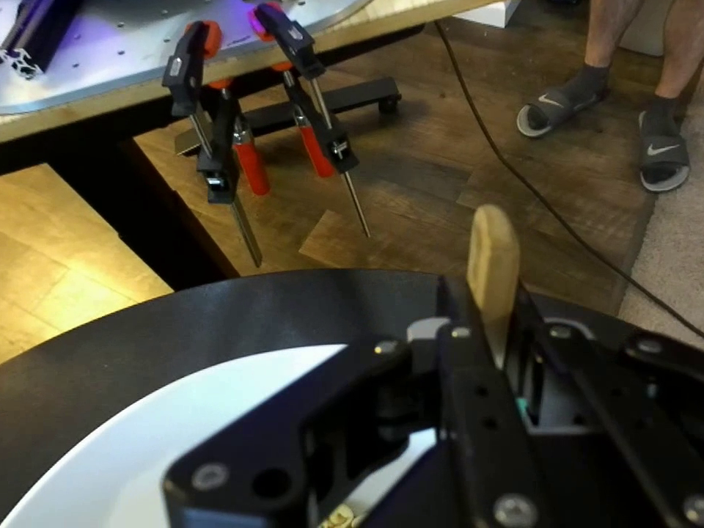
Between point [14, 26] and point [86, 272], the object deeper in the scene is point [86, 272].
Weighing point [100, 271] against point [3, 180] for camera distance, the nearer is point [100, 271].
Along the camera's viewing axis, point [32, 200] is 171 centimeters out.
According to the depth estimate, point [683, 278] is 120 centimeters from the camera.
